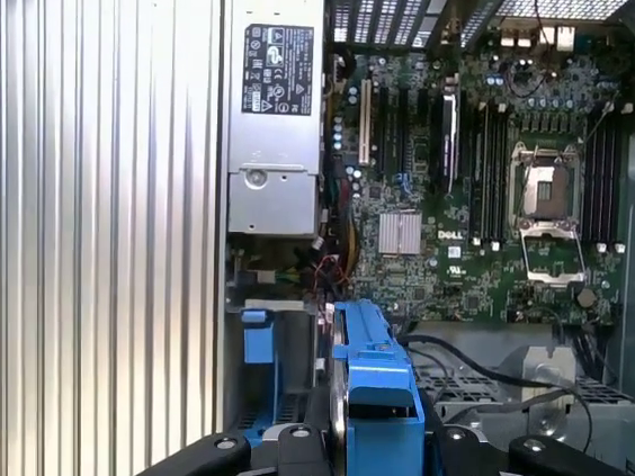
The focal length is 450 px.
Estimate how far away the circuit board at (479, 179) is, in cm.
47.9
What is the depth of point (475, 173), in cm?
46.3
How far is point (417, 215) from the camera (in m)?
0.470
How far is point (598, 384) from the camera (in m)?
0.479
